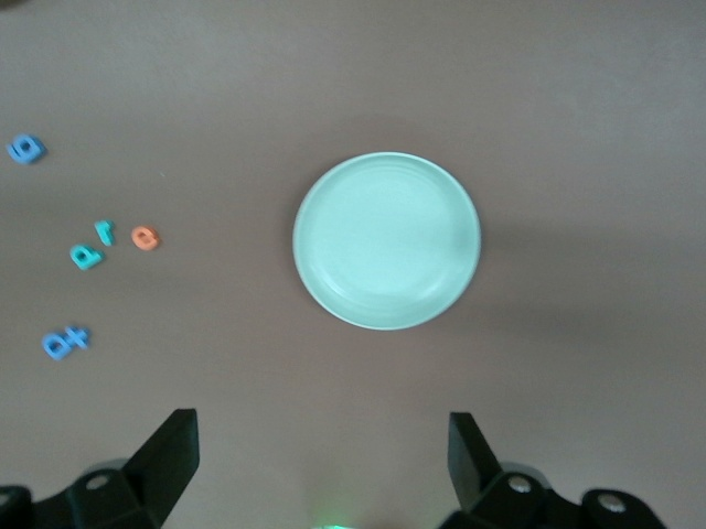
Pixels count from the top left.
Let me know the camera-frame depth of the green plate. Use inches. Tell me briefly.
About 19 in.
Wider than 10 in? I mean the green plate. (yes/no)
no
